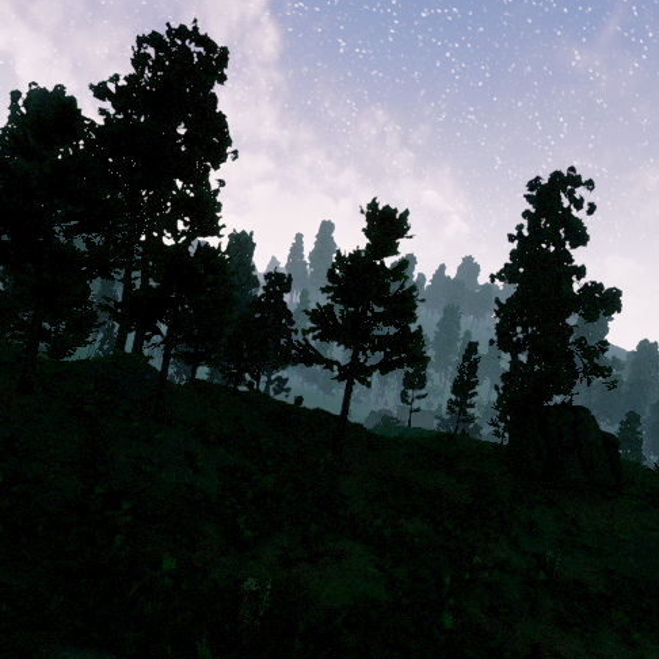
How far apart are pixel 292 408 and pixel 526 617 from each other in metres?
14.7

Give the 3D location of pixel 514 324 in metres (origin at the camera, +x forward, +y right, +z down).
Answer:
(54.32, 23.60, -0.66)

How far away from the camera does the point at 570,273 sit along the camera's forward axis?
50.6m

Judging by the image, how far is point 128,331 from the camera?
1102 centimetres

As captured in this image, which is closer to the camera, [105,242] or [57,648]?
[57,648]

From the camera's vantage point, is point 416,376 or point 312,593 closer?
point 312,593

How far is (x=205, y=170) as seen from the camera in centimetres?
3048

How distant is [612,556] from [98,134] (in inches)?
1225

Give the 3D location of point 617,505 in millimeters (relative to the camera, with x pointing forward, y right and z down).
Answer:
(17545, 11851, 7196)

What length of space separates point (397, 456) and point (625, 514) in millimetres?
9253

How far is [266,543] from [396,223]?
14.2m

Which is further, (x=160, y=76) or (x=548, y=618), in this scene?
(x=160, y=76)

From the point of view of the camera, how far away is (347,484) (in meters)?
16.0

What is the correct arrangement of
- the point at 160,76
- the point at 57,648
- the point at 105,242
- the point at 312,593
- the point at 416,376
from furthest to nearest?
the point at 416,376
the point at 160,76
the point at 105,242
the point at 312,593
the point at 57,648

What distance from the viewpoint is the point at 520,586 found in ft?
34.2

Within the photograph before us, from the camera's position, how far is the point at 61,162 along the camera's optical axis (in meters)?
8.78

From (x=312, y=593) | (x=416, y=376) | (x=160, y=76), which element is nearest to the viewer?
(x=312, y=593)

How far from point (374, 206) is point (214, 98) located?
51.7 ft

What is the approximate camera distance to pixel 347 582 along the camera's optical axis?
330 inches

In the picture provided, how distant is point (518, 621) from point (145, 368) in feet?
43.2

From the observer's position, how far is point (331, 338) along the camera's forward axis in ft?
58.6

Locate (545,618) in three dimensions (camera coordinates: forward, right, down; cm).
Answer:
(999, 500, 666)

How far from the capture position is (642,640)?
10.7 metres
